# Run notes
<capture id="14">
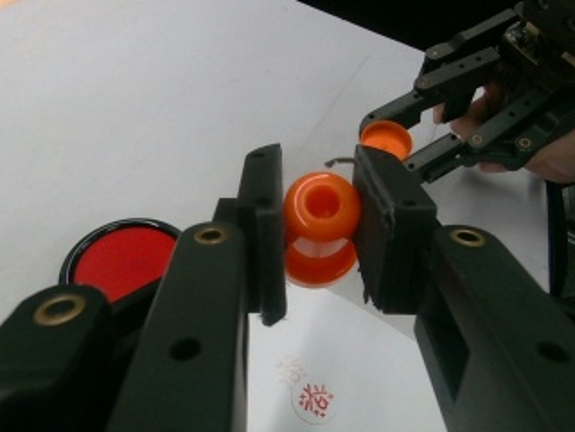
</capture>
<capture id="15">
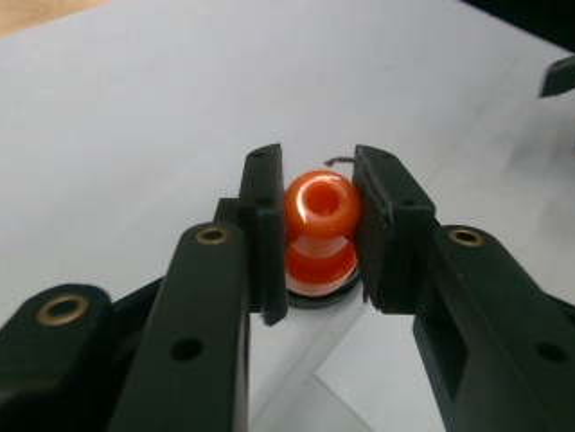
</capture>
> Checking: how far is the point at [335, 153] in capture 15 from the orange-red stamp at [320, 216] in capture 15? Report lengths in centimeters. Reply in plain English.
Looks like 17.1 cm.
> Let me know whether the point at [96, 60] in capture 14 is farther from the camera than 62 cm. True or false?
False.
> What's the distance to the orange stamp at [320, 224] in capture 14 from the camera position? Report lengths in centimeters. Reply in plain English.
It's about 10.0 cm away.
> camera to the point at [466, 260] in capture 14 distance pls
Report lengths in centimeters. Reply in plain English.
Roughly 6.9 cm.
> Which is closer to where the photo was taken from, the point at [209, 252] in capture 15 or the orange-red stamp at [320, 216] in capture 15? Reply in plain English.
The point at [209, 252] in capture 15 is nearer.
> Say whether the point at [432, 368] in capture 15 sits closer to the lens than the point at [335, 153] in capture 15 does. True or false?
True.
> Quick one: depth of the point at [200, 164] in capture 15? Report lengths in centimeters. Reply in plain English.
I'd estimate 23.8 cm.
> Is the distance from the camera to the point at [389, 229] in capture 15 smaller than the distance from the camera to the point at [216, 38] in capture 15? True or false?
True.
